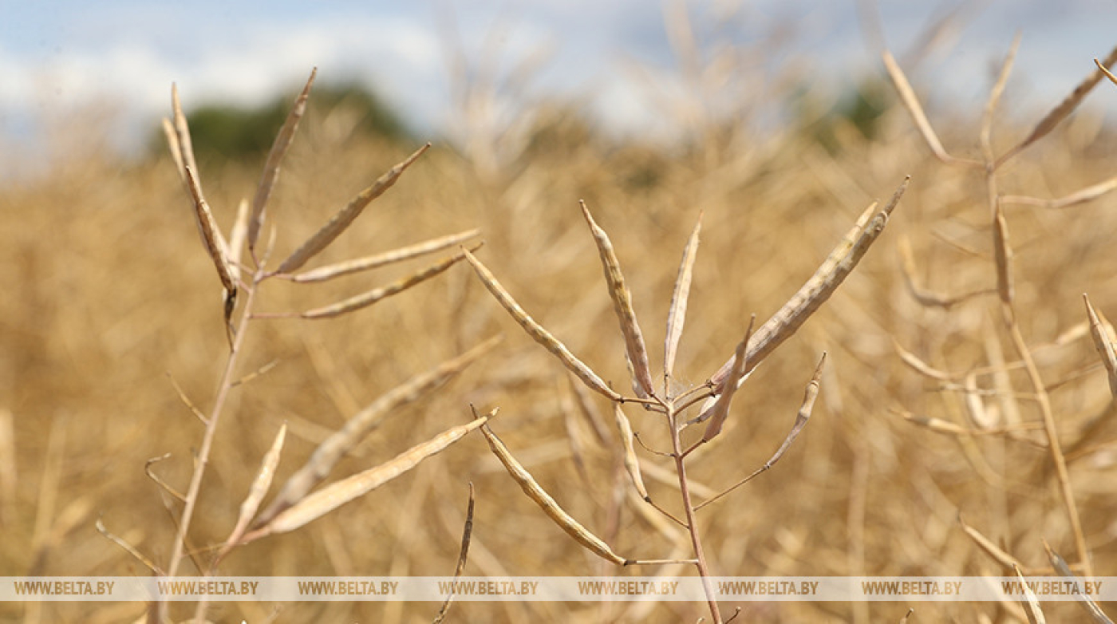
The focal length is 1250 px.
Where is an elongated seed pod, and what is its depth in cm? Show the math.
Pixel: (623, 308)
Opposite edges: (583, 201), (650, 395)
Size in the image = √((650 − 583)² + (395 − 201)²) = 205 px
True size ≈ 4.5 cm
Distance from the camera = focal length × true size / size in the image = 1250 × 4.5 / 205 = 27.4 cm
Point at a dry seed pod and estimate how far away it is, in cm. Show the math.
Pixel: (366, 425)
Opposite edges: (257, 521), (499, 336)
Size in the image = √((499 − 257)² + (521 − 336)²) = 305 px
True size ≈ 6.9 cm
Distance from the camera = focal length × true size / size in the image = 1250 × 6.9 / 305 = 28.3 cm
